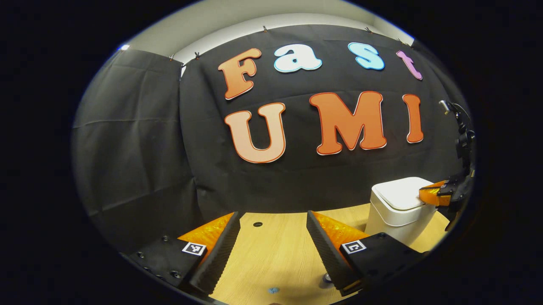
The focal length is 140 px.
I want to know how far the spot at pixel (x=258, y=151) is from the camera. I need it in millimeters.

588 millimeters

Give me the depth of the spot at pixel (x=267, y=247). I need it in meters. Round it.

0.38 meters

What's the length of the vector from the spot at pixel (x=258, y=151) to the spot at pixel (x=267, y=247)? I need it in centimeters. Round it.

44 centimeters

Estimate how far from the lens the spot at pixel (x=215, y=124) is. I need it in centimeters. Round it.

62 centimeters

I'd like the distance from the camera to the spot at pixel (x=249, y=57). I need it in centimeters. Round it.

50 centimeters

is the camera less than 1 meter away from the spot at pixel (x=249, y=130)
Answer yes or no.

yes

